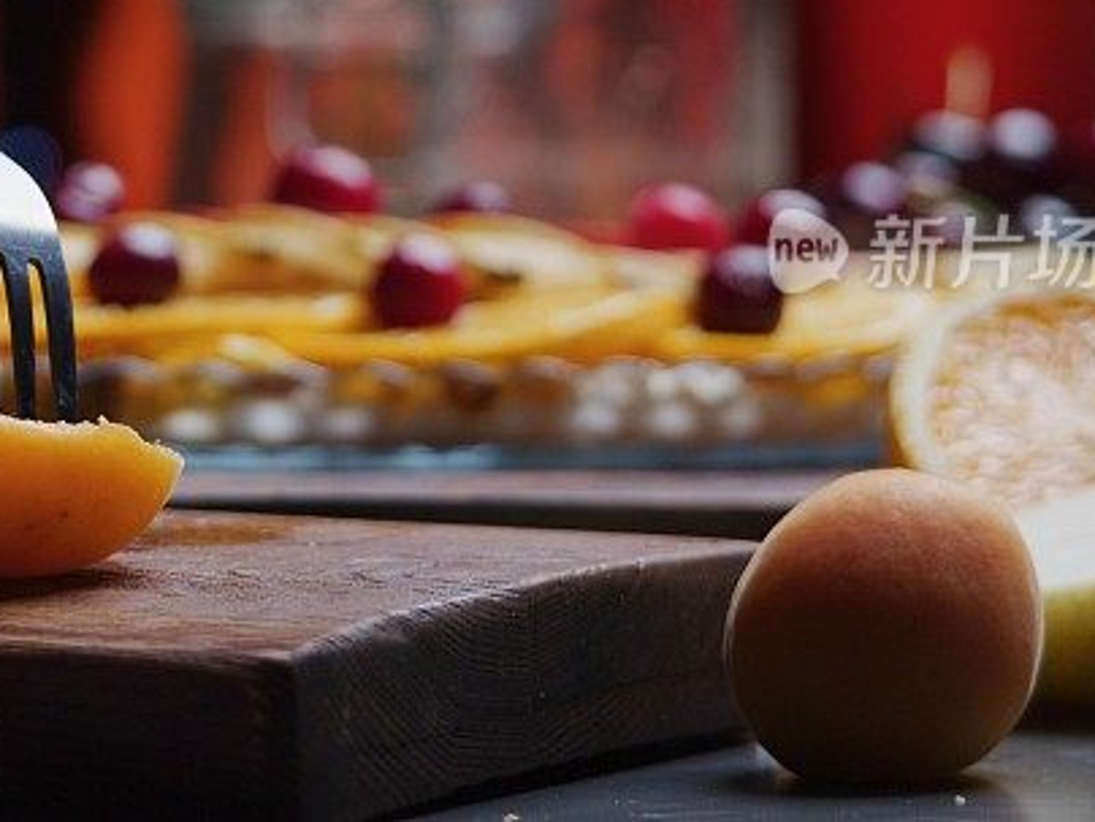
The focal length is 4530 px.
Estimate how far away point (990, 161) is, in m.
1.133
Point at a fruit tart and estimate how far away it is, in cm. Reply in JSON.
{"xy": [280, 324], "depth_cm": 94.4}
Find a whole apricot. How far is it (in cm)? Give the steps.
Pixel: (884, 630)
Edges: (768, 750), (1006, 511)
Apparent span = √((1006 − 768)² + (750 − 511)²) = 337 px
Real span ≈ 4.9 cm
Distance = focal length × real span ÷ apparent span = 4530 × 4.9 ÷ 337 = 65.9 cm
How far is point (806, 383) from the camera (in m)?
0.931
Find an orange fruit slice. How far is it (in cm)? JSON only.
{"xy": [1063, 392], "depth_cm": 81.7}
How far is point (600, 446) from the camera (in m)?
0.928
